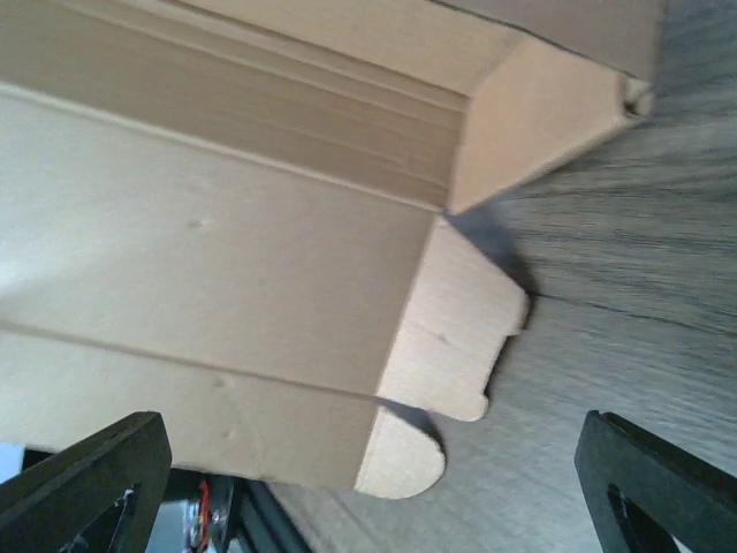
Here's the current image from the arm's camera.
Relative to the gripper's current aim, how far over and up or down is the cardboard box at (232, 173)? No need to be exact. Tell me briefly. That's 5 cm to the left and 4 cm up.
Would moving the gripper 6 cm in its pointing direction leave it still before the cardboard box? Yes.
